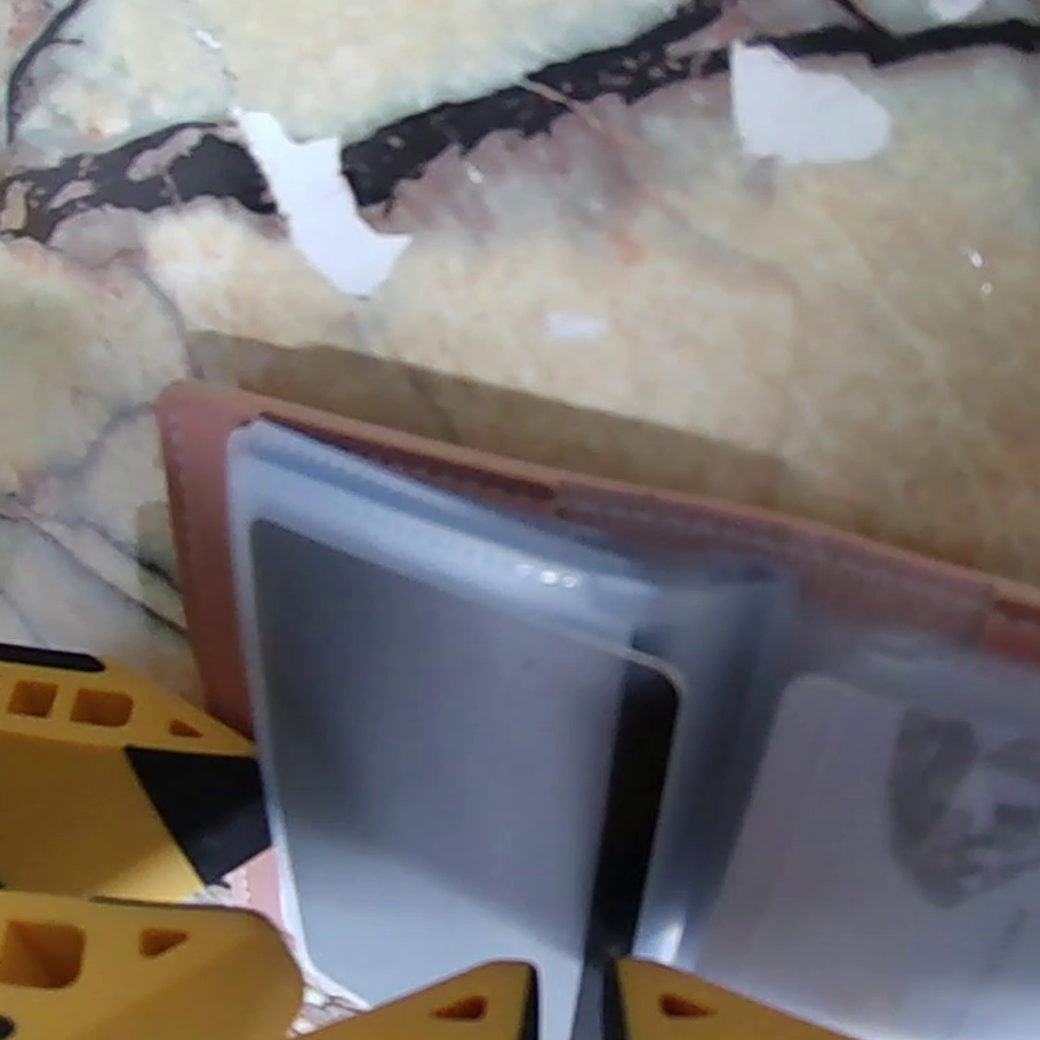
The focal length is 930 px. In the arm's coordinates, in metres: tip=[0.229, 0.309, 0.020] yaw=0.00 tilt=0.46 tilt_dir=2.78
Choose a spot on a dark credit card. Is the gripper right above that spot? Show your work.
Dark credit card: at (627, 800)
Going straight down, the gripper lands at: (616, 898)
Error right in the picture ≈ 0.000 m
Error up in the picture ≈ 0.015 m
Picture right, in the arm's axes = (cos(yaw), sin(yaw)) = (cos(0.00), sin(0.00)) = (1.000, 0.000)
Picture up, in the arm's axes = (-sin(yaw), cos(yaw)) = (0.000, 1.000)
Move = error right × picture right + error up × picture up = 0.000 × (1.000, 0.000) + 0.015 × (0.000, 1.000) = (0.000, 0.015) m
New position = tip + move = (0.229, 0.309) + (0.000, 0.015) = (0.229, 0.324) m
Distance to move = √(0.000² + 0.015²) = 0.015 m
Lined up (within 0.02 m)? 0.015 < 0.02, so yes
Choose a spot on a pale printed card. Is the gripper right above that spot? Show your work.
Pale printed card: at (999, 841)
Going straight down, the gripper lands at: (616, 898)
Error right in the picture ≈ 0.038 m
Error up in the picture ≈ 0.017 m
Picture right, in the arm's axes = (cos(yaw), sin(yaw)) = (cos(0.00), sin(0.00)) = (1.000, 0.000)
Picture up, in the arm's axes = (-sin(yaw), cos(yaw)) = (0.000, 1.000)
Move = error right × picture right + error up × picture up = 0.038 × (1.000, 0.000) + 0.017 × (0.000, 1.000) = (0.038, 0.017) m
New position = tip + move = (0.229, 0.309) + (0.038, 0.017) = (0.267, 0.326) m
Distance to move = √(0.038² + 0.017²) = 0.042 m
Lined up (within 0.02 m)? 0.042 ≥ 0.02, so no
